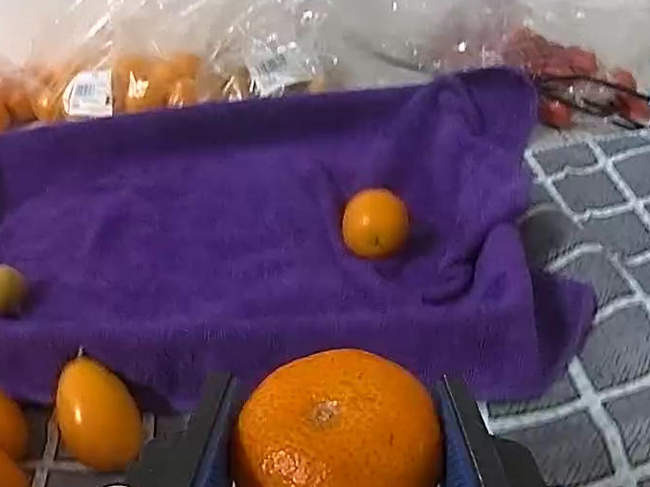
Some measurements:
Input: How far do you reckon the yellow-green fruit located at 3,290 is from the small orange located at 375,221?
Output: 18.5cm
Input: What's the camera depth reading for the yellow-green fruit located at 3,290?
Output: 25.8cm
Input: Not the length, the width: how wide is the small orange located at 375,221?
Output: 3.0cm
Input: Need depth of the larger orange located at 338,436 from the camera.
Output: 9.4cm
